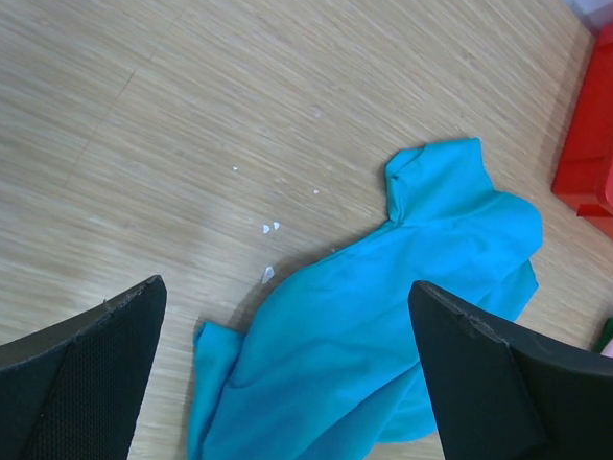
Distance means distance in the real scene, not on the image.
Work out how far the spot at 240,458 is from the spot at 73,432.
27.7 centimeters

Is the spot at 240,458 or is the spot at 73,432 the farther one from the camera?
the spot at 240,458

What depth does the camera see the spot at 46,168 at?
28.5 centimeters

i need the depth for the spot at 489,6
49.0 centimeters

Tell me how far it is between the spot at 489,6 and the spot at 119,231.
48.1 centimeters

Which of the spot at 581,330 and the spot at 75,137 is the camera farther from?
the spot at 581,330

What's the camera depth reading for the spot at 119,231?
31.0 centimeters

